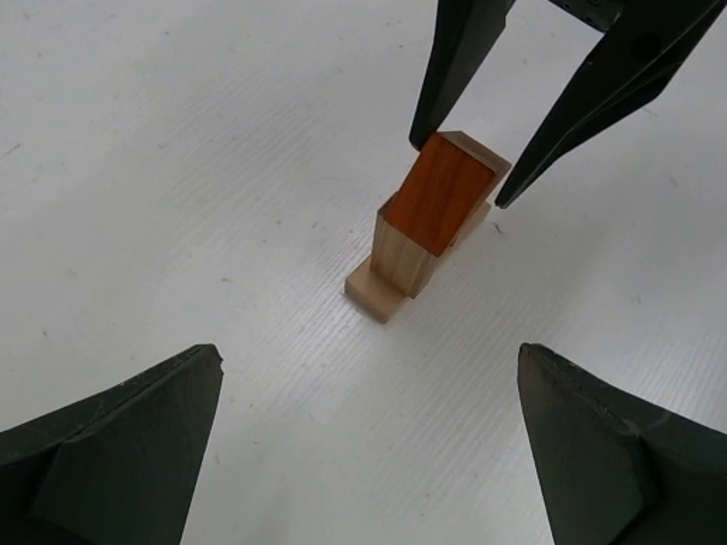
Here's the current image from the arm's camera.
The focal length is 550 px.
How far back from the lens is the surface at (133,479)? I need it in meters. 0.101 meters
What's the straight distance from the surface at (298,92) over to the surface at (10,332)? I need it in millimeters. 207 millimeters
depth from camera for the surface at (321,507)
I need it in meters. 0.256 meters
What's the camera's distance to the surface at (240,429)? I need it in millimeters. 268 millimeters
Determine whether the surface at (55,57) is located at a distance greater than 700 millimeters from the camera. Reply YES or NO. NO
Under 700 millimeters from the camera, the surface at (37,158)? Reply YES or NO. YES
